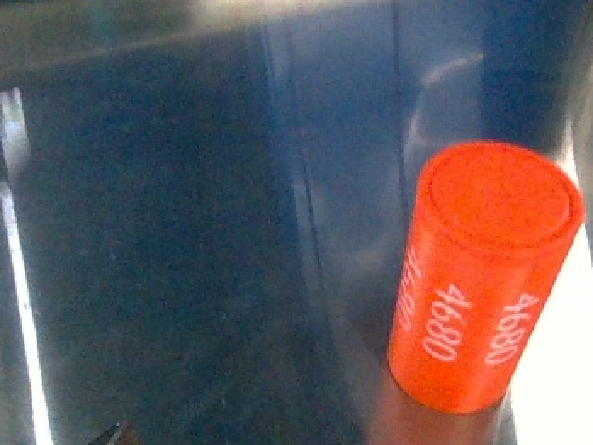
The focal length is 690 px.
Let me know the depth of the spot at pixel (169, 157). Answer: Approximately 35.0 centimeters.
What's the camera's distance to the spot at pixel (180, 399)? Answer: Depth: 24.1 centimeters.
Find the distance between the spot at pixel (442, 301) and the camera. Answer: 19.5 centimeters or so.
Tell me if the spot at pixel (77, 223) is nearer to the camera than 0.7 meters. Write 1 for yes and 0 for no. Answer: 1
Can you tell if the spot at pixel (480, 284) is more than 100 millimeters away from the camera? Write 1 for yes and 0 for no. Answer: 1
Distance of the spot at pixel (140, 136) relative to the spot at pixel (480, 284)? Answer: roughly 22.7 centimeters
